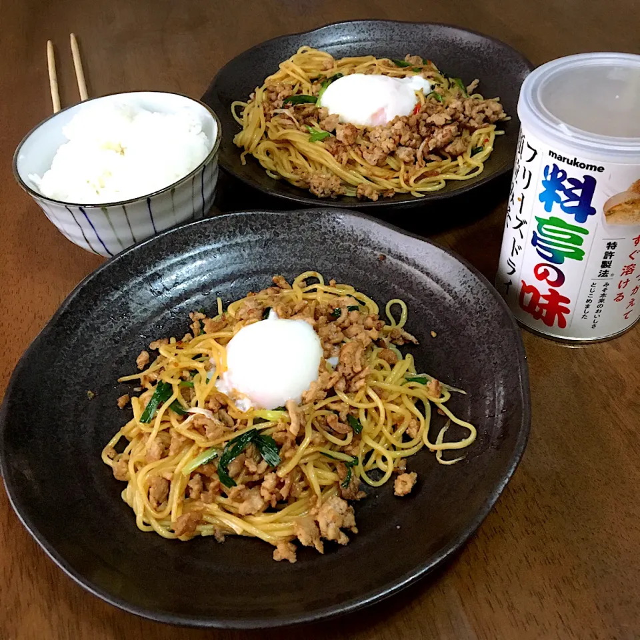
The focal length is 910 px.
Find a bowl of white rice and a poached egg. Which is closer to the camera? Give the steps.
Bowl of white rice: at (121, 167), depth ≈ 54.6 cm
Poached egg: at (373, 97), depth ≈ 61.9 cm
Comparison: 54.6 < 61.9
Closer to the camera: bowl of white rice
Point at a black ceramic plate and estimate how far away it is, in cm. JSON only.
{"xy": [378, 44], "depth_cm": 70.8}
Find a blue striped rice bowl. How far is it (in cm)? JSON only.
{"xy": [125, 213], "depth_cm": 52.2}
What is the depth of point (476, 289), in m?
0.491
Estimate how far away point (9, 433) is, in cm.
45.2
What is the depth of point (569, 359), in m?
0.505
